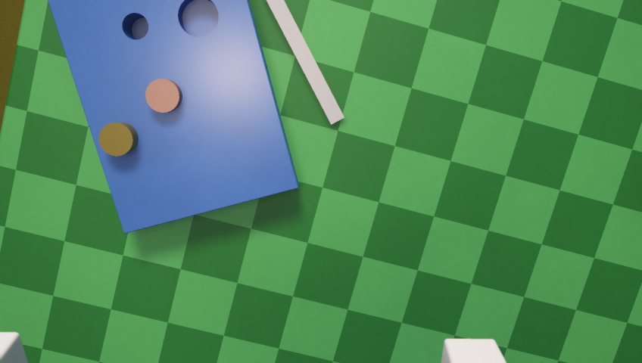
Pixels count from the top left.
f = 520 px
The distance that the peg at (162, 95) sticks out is 0.8 cm.
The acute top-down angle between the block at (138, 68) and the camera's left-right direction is 75°.
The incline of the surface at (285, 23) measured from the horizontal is 1°.
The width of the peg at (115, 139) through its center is 2.0 cm.
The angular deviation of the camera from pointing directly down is 9°.
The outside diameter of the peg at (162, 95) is 2.0 cm.
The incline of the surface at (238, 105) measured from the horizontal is 0°.
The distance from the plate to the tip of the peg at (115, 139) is 1.1 cm.
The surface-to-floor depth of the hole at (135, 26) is 1.9 cm.
